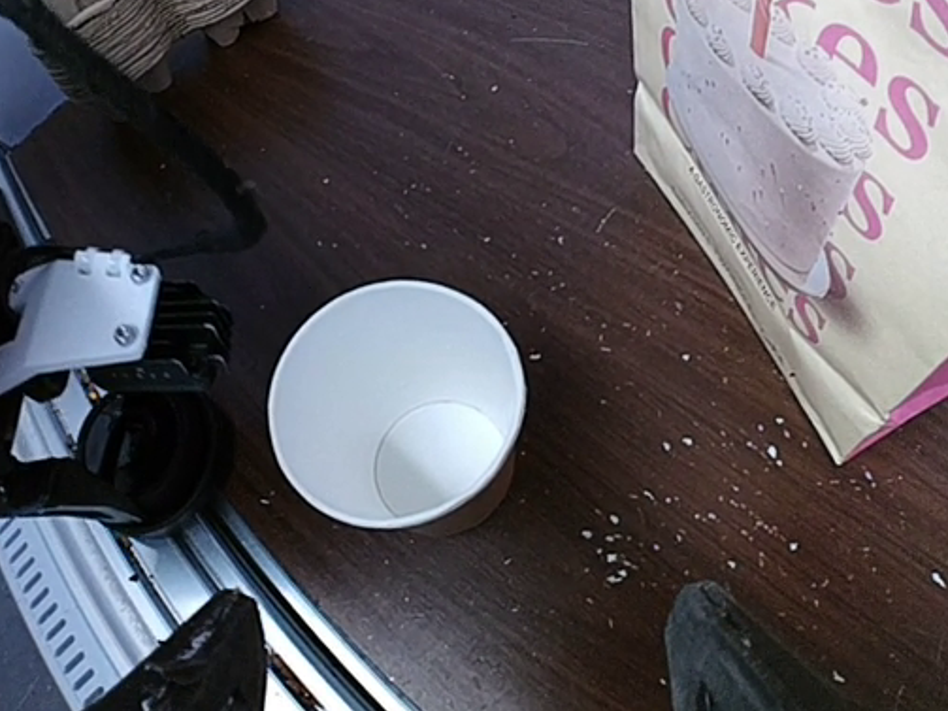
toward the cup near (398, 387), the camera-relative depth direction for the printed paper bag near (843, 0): farther
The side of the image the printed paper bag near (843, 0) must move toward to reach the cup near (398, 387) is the left.
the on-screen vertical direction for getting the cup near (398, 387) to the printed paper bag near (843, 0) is up
